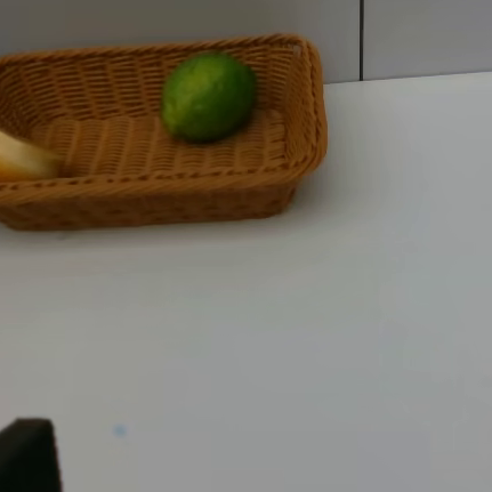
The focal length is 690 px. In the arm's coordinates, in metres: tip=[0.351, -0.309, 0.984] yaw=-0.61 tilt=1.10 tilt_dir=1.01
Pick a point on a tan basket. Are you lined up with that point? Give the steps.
Tan basket: pixel (135, 200)
Spot straight below the gripper: below the image
Offset right in the image ≈ -0.136 m
Offset up in the image ≈ 0.317 m
Image right, in the arm's axes = (cos(yaw), sin(yaw)) = (cos(-0.61), sin(-0.61)) = (0.820, -0.573)
Image up, in the arm's axes = (-sin(yaw), cos(yaw)) = (0.573, 0.820)
Move = offset right × image right + offset up × image up = -0.136 × (0.820, -0.573) + 0.317 × (0.573, 0.820) = (0.070, 0.338) m
New position = tip + move = (0.351, -0.309) + (0.070, 0.338) = (0.421, 0.029) m
Length of the move = √(0.070² + 0.338²) = 0.345 m
Lined up (within 0.02 m)? 0.345 ≥ 0.02, so no
